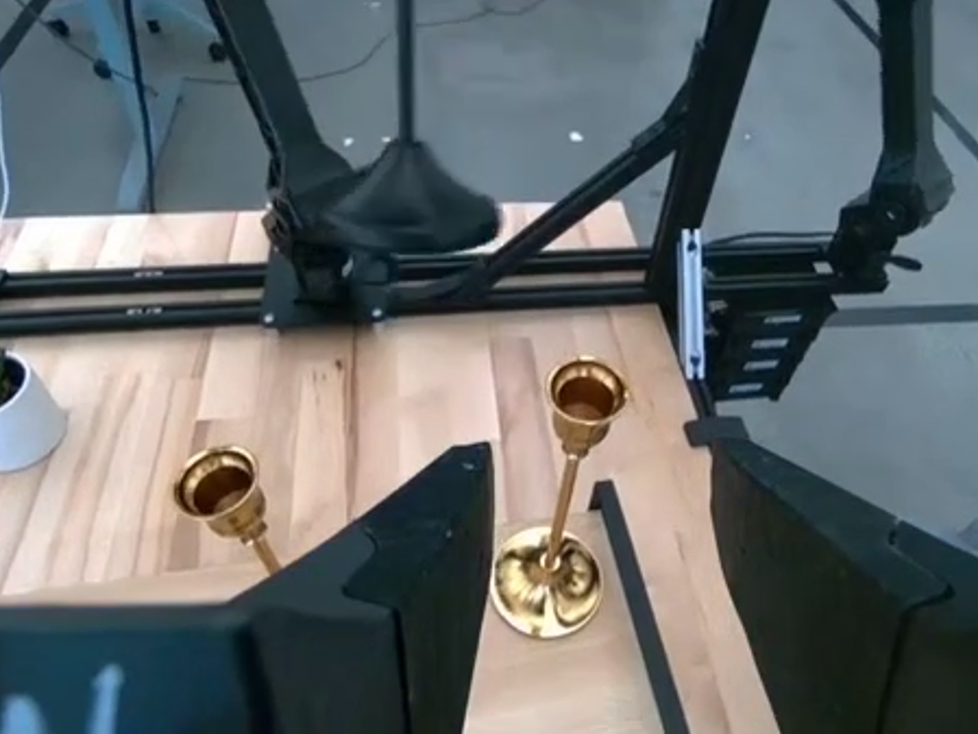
> Find the gripper displacement, left-right and up-down in the camera view, that aligns it with the gold holder at (556, 571). Use cm.
Left: 0.3 cm, down: 21.6 cm.
> Along the approach axis only, how far from the fingertips to the gold holder at (556, 571)? Use cm.
25.7 cm.
